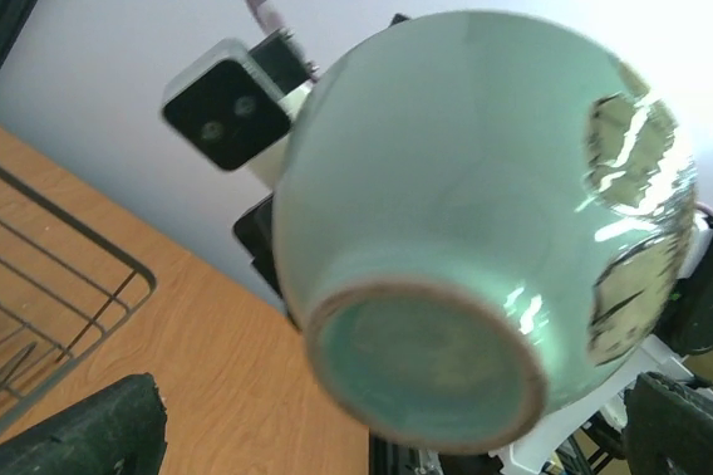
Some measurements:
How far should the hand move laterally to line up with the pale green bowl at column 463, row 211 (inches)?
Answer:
Right by 0.6 inches
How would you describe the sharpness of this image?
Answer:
The image is somewhat soft, with slight blur across much of the scene.
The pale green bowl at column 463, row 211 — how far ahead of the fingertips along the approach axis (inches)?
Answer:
About 0.8 inches
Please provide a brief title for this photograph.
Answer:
Glazed Bowl Above a Wooden Surface
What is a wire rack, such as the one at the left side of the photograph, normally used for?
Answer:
Holding or draining items
